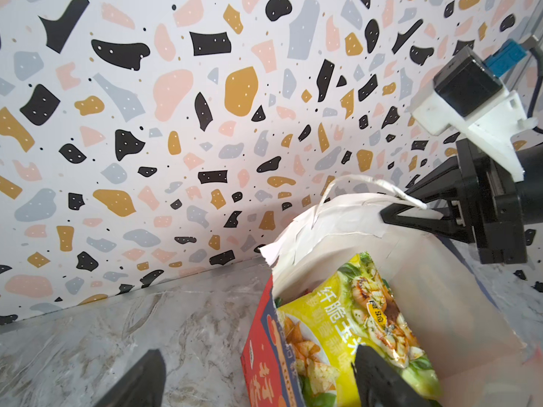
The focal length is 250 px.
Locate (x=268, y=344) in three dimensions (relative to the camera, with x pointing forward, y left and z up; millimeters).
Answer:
(231, 4, -127)

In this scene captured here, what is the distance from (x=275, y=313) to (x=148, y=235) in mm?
298

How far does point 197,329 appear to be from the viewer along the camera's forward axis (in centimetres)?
42.0

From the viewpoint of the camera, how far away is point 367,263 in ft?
0.984

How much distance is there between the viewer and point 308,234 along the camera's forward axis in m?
0.275

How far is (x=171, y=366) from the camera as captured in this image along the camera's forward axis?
371 mm

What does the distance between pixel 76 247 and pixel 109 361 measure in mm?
174

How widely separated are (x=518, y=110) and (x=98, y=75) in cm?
39.2

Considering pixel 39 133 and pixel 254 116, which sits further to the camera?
pixel 254 116

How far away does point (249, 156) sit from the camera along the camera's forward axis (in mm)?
444

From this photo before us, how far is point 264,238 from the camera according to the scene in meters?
0.564

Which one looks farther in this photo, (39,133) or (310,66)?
(310,66)

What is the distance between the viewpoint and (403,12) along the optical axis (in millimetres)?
446

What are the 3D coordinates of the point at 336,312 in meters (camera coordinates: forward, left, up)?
(0.259, -0.068, -0.107)

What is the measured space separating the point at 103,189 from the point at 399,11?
1.766 feet

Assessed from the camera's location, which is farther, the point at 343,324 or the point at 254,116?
the point at 254,116

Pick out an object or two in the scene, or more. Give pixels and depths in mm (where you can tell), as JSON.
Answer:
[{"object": "yellow packet", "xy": [353, 318], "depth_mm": 257}, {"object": "red wall", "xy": [257, 372], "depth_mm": 274}, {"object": "white cord handle", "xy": [364, 180]}]

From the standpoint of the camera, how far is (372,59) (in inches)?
18.27
